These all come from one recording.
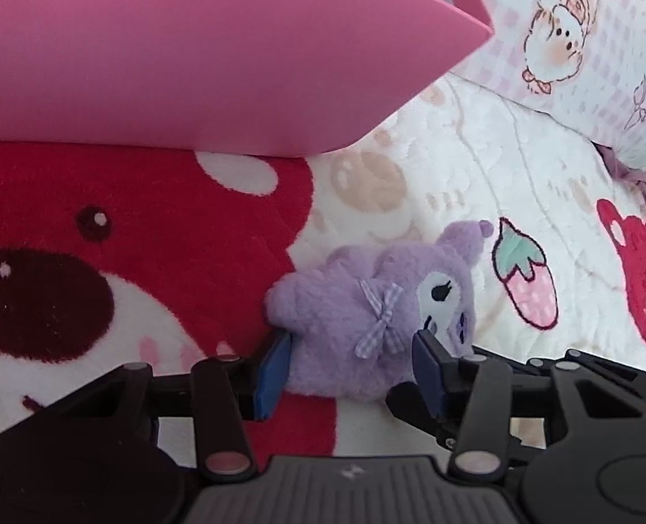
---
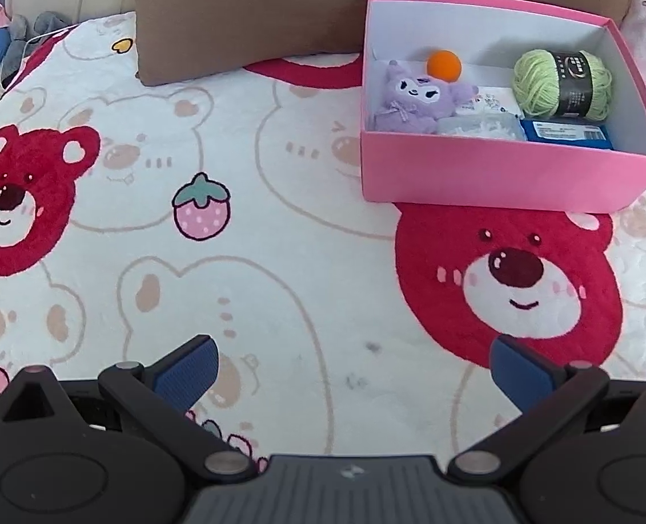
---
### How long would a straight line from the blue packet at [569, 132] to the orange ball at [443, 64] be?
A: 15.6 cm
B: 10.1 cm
A

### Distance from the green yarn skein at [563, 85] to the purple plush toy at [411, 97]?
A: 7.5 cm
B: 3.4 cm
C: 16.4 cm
C

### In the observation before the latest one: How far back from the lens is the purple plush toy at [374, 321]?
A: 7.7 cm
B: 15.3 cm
B

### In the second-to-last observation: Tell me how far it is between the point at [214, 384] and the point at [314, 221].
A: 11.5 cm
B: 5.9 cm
A

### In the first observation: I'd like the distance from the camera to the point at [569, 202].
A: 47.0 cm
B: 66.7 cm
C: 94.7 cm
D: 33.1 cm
D

